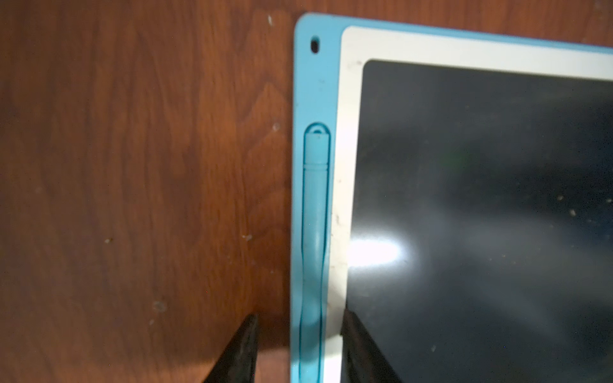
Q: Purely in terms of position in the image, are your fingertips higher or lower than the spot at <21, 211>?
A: The fingertips are lower in the image.
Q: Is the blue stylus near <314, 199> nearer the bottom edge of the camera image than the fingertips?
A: No.
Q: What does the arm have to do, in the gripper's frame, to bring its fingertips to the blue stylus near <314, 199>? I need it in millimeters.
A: 5 millimetres right, 49 millimetres up and 13 millimetres forward to reach the blue stylus near <314, 199>.
